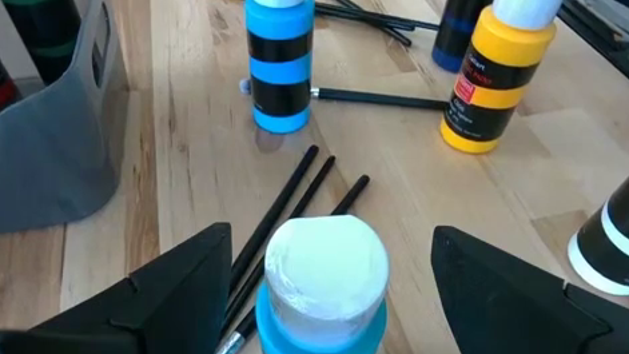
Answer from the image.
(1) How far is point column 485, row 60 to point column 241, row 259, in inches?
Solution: 5.8 inches
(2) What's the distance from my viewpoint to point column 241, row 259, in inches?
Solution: 7.7 inches
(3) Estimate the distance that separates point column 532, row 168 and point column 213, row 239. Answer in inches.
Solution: 8.1 inches
